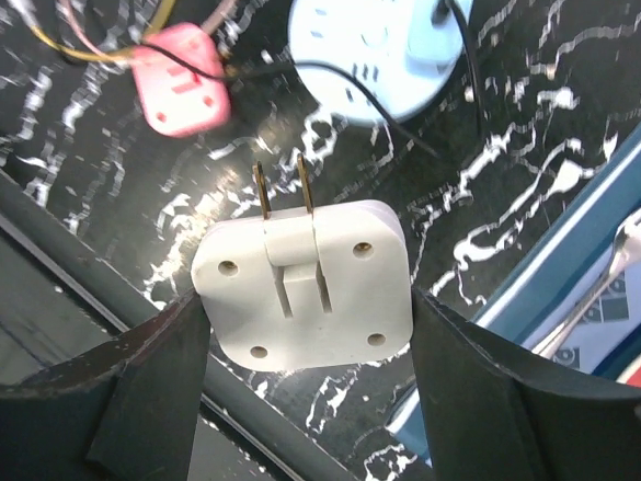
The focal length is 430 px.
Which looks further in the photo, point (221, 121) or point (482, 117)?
point (221, 121)

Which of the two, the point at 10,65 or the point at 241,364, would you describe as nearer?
the point at 241,364

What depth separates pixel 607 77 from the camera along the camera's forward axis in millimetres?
260

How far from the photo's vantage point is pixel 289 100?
29.2cm

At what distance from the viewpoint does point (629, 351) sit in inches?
10.73

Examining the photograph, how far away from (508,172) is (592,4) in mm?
109

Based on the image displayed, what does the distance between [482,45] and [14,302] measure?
0.399 metres

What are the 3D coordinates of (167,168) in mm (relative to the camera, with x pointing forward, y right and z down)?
(312, -112, -53)

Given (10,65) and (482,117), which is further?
(10,65)

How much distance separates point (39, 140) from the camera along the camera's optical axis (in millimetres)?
325

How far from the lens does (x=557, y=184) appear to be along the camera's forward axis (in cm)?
27.2

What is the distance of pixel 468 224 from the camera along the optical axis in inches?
11.15

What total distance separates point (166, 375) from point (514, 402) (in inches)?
2.86

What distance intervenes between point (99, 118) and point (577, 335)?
367mm

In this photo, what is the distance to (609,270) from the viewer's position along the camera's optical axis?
0.269 meters

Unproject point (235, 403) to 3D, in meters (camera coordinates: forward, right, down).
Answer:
(0.330, -0.066, 0.126)

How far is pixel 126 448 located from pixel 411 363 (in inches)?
9.75

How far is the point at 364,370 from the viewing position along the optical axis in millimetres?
306

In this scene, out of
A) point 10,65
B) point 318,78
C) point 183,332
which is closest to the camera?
point 183,332

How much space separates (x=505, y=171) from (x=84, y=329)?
0.333 meters

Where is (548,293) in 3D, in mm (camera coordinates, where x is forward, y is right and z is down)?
(277, 147, 34)

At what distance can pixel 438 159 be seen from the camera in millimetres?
281

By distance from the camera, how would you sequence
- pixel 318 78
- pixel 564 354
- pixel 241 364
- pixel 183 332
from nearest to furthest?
1. pixel 183 332
2. pixel 241 364
3. pixel 318 78
4. pixel 564 354
